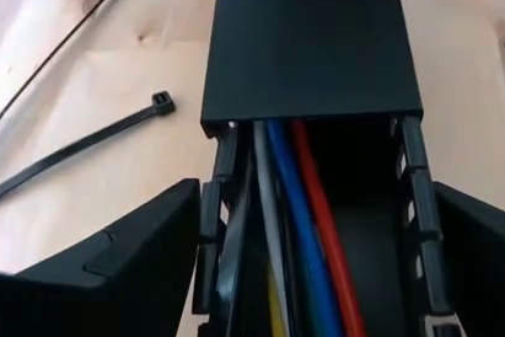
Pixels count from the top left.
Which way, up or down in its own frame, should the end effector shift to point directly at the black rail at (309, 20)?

Up.

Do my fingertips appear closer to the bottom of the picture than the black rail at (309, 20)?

Yes.

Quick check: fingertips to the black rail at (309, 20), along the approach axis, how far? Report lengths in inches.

0.6 in.

